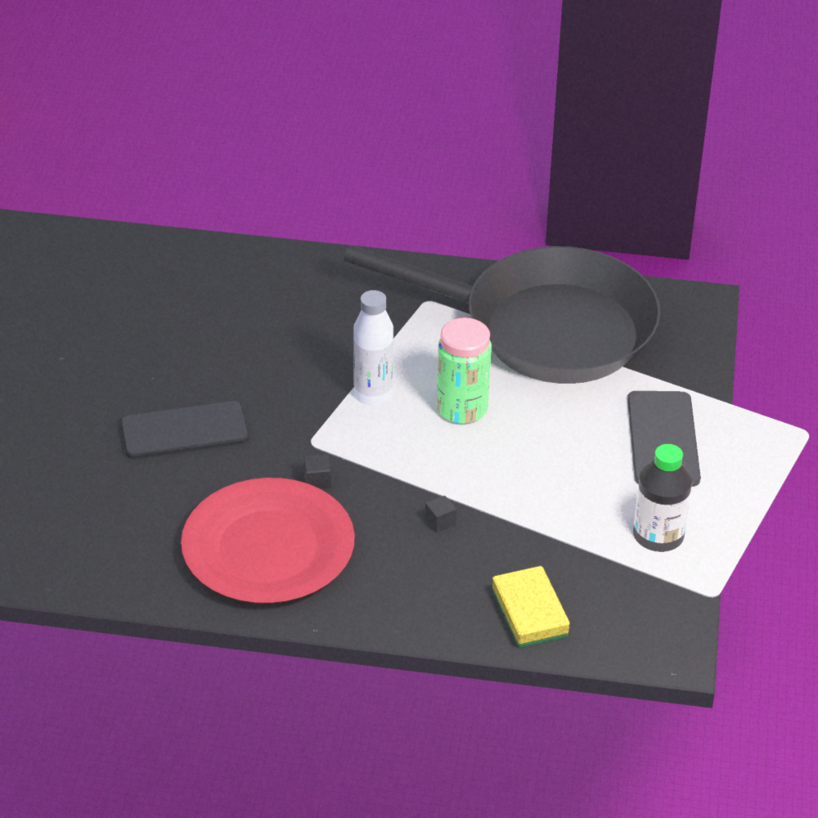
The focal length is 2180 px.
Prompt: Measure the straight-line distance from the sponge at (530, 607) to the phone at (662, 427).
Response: 0.35 meters

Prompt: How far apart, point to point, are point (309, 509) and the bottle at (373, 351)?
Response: 0.21 meters

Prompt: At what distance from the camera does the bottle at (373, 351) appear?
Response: 2.60 meters

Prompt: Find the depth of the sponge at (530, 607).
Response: 2.39 meters

